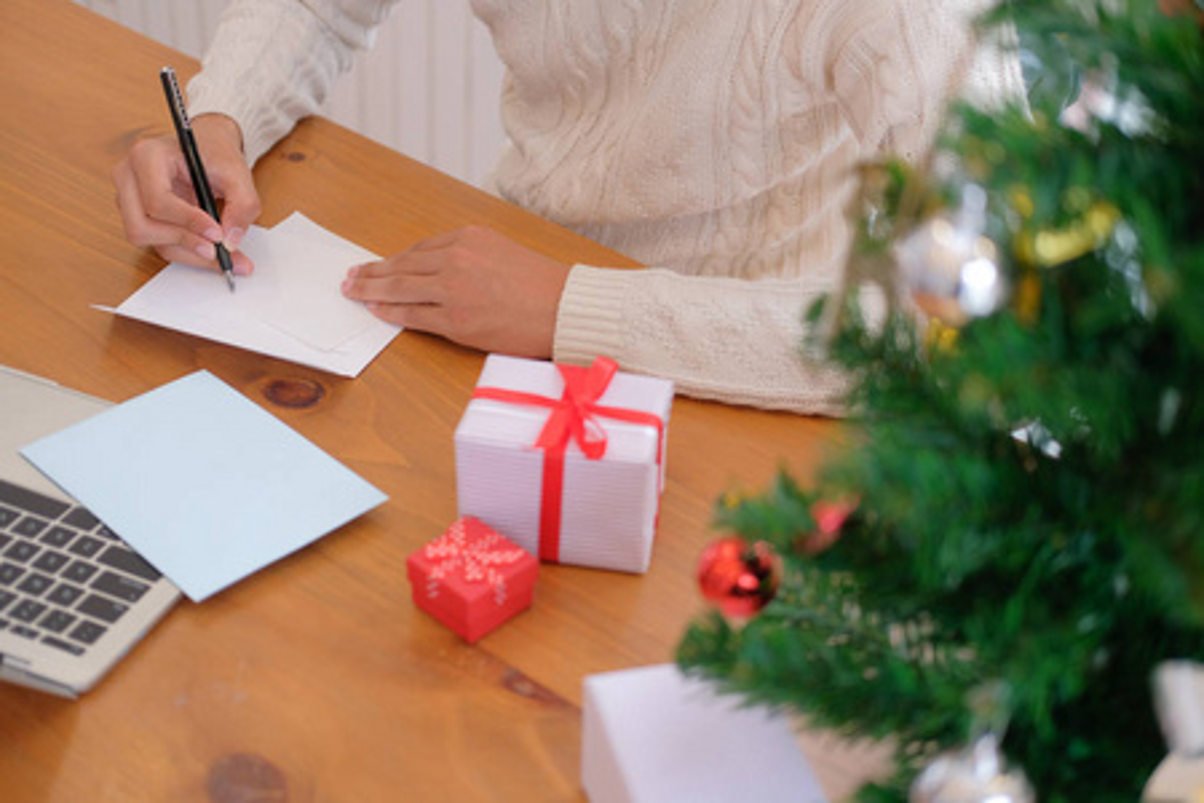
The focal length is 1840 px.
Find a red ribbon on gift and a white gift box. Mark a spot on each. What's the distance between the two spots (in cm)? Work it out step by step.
Red ribbon on gift: pixel (573, 429), depth ≈ 91.2 cm
White gift box: pixel (584, 480), depth ≈ 91.0 cm
Offset in the image plane ≈ 2.6 cm
Depth offset = 91.2 − 91.0 = 0.2 cm
Total distance = √(offset in the image plane² + depth offset²) = √(2.6² + 0.2²) = 2.6 cm
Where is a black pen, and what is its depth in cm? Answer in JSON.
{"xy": [193, 161], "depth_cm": 111.6}
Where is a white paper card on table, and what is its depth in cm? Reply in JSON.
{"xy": [202, 483], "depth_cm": 96.5}
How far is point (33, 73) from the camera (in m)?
1.303
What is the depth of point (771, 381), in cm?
104.3
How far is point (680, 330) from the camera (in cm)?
105.7
